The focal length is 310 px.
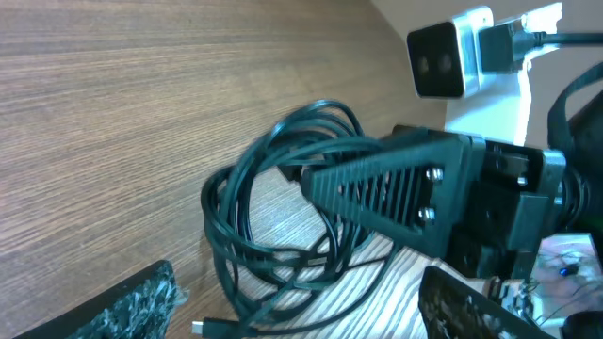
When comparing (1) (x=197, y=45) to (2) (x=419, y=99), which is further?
(2) (x=419, y=99)

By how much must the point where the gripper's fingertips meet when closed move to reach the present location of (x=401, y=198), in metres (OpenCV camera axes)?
(0.051, -0.020, 0.059)

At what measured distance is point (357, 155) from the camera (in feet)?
0.508

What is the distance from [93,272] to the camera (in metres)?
0.205

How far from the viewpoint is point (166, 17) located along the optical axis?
0.359 meters

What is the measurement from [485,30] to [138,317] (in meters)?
0.182

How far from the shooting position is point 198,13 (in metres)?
0.394

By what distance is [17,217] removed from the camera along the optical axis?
0.198 meters

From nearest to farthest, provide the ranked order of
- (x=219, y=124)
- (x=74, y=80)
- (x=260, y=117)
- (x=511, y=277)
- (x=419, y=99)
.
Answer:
1. (x=511, y=277)
2. (x=74, y=80)
3. (x=219, y=124)
4. (x=260, y=117)
5. (x=419, y=99)

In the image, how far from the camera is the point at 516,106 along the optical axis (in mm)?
158

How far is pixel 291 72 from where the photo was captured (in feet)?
1.463

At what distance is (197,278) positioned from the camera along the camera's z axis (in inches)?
9.44

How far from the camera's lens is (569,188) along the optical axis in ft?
0.561

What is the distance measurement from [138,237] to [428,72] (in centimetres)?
23.1

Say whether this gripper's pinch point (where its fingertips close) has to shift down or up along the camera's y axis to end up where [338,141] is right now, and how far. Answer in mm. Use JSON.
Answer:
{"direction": "up", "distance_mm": 48}

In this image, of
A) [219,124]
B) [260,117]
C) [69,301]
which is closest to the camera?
[69,301]

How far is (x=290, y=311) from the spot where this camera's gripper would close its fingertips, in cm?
19.4

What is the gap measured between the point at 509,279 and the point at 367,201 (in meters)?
0.075

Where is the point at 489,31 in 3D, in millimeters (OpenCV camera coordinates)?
(91, -67, 147)

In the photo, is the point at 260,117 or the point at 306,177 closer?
the point at 306,177

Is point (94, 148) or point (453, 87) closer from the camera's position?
point (453, 87)

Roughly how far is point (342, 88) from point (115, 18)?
12.65 inches

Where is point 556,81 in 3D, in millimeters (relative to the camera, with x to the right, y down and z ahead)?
(526, -184, 624)

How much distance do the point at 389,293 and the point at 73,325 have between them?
337mm

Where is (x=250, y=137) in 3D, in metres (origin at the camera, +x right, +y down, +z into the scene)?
(-0.058, -0.036, 0.341)

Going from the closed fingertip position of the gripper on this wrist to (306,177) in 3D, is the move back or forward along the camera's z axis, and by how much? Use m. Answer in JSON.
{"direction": "forward", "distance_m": 0.054}

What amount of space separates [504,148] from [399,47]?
68.4 centimetres
